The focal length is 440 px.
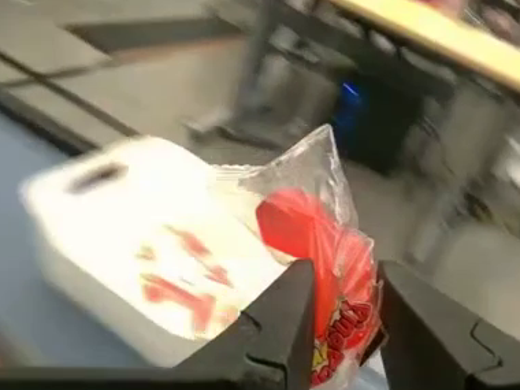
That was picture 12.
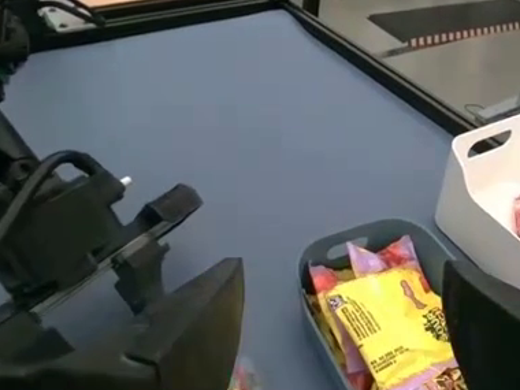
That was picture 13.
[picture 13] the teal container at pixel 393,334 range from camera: 0.25 meters
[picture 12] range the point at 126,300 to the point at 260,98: 2.44 meters
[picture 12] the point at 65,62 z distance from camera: 2.41 meters
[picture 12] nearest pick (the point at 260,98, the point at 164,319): the point at 164,319
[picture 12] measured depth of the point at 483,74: 1.41 meters
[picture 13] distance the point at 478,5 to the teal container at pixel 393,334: 3.49 meters
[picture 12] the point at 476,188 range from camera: 2.37 meters
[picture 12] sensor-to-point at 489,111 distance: 2.20 meters
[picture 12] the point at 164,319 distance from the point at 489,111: 2.34 meters
